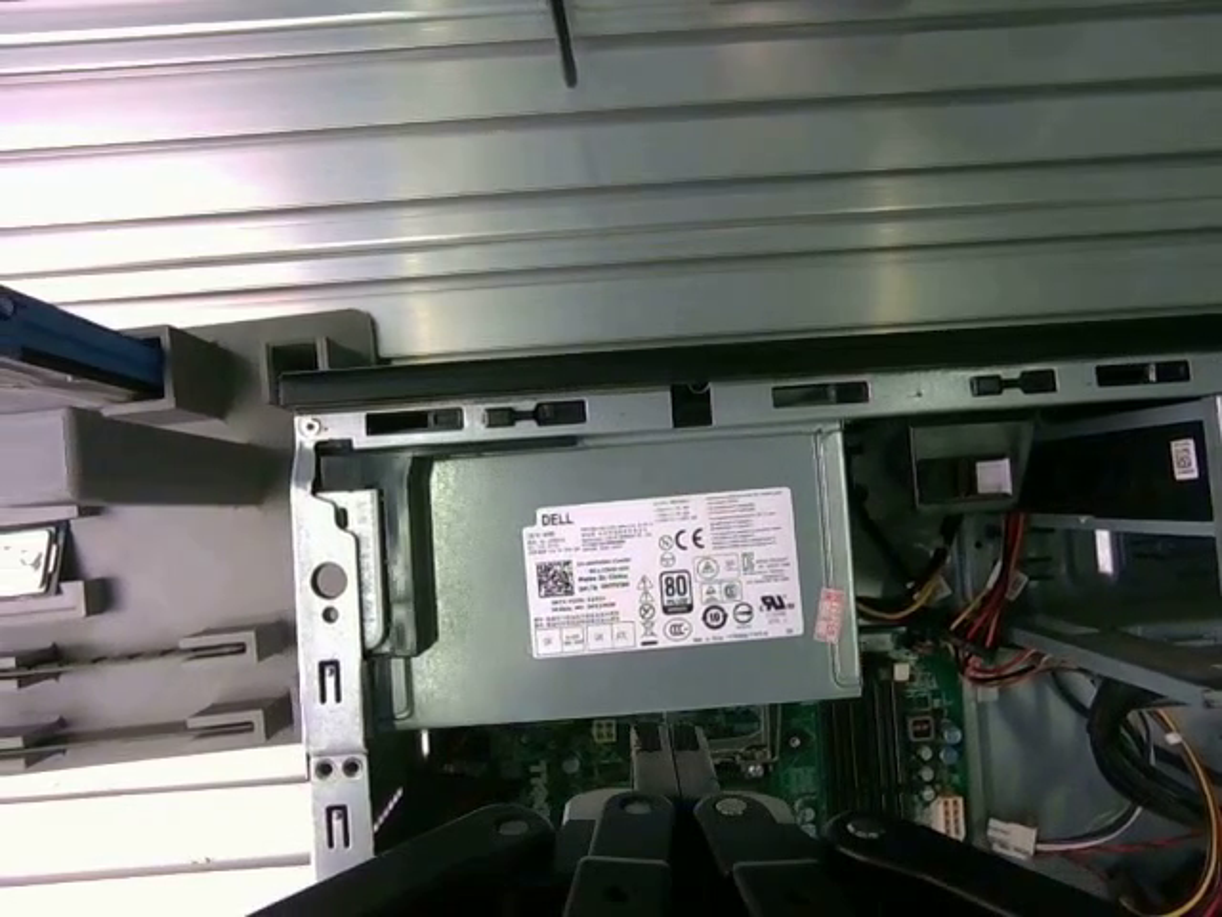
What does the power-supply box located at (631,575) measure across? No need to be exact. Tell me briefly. 0.07 m or so.
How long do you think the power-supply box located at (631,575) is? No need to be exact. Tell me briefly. Best guess, 0.12 m.
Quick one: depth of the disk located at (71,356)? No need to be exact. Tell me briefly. Depth: 0.28 m.
